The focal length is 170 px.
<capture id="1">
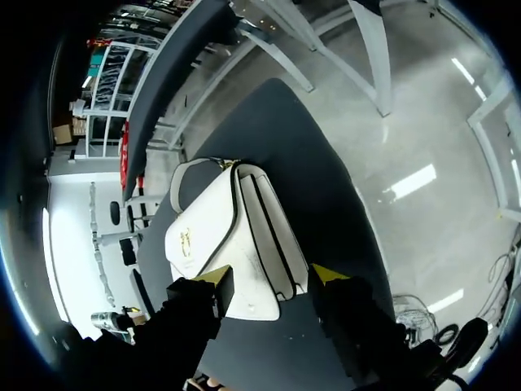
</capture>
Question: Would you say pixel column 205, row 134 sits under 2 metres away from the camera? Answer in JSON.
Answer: {"answer": true}

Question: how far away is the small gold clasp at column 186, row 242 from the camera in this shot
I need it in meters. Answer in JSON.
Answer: {"answer_m": 0.170}

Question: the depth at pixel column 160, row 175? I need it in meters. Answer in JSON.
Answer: {"answer_m": 2.279}

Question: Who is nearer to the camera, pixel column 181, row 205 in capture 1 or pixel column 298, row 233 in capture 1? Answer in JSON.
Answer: {"answer": "pixel column 298, row 233 in capture 1"}

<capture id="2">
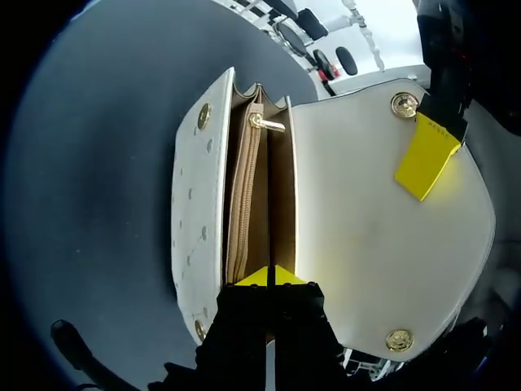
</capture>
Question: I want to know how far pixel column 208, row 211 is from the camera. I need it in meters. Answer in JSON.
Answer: {"answer_m": 0.087}

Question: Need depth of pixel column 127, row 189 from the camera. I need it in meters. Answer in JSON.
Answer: {"answer_m": 0.127}

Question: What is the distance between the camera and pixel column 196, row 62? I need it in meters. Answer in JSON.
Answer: {"answer_m": 0.177}

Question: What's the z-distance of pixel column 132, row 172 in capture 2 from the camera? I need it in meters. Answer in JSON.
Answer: {"answer_m": 0.131}

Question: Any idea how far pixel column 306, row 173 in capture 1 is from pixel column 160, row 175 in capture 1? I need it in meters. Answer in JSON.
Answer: {"answer_m": 2.781}

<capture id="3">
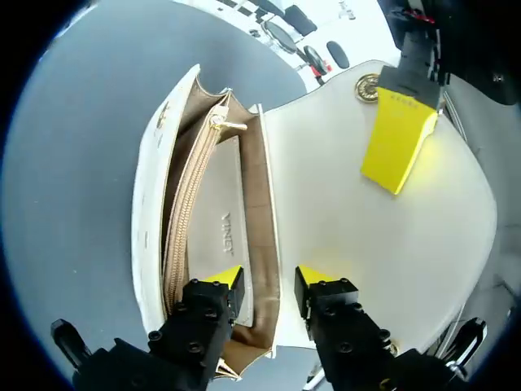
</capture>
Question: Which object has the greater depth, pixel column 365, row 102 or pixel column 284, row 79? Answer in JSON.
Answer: {"answer": "pixel column 284, row 79"}

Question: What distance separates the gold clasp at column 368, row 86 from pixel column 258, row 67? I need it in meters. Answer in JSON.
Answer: {"answer_m": 0.359}

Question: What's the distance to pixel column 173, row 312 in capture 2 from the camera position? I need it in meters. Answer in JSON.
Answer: {"answer_m": 0.148}

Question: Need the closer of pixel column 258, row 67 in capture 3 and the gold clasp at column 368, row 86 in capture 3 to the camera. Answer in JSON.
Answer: {"answer": "gold clasp at column 368, row 86 in capture 3"}

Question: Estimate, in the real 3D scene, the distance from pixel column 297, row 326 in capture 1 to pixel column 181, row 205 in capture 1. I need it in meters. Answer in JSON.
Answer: {"answer_m": 0.284}

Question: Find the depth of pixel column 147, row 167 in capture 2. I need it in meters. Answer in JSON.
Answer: {"answer_m": 0.144}

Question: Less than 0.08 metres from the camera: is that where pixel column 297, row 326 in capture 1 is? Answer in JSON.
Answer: {"answer": false}

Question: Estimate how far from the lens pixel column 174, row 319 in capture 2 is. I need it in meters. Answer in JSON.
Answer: {"answer_m": 0.147}

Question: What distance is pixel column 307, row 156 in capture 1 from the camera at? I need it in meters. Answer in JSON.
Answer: {"answer_m": 0.153}

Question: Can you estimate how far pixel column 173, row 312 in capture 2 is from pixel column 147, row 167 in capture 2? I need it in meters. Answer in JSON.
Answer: {"answer_m": 0.167}

